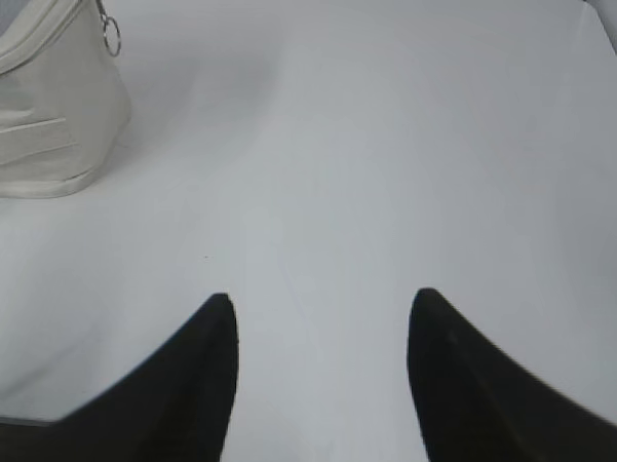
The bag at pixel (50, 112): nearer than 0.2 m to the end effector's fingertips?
No
